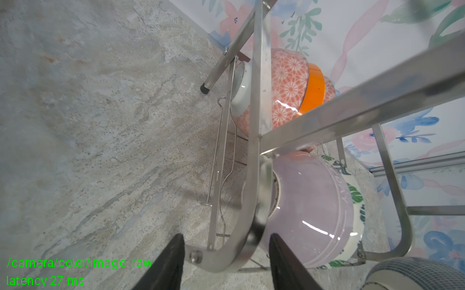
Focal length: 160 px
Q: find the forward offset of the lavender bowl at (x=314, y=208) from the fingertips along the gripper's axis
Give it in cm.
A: 3.8 cm
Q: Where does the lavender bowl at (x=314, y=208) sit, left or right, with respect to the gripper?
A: right
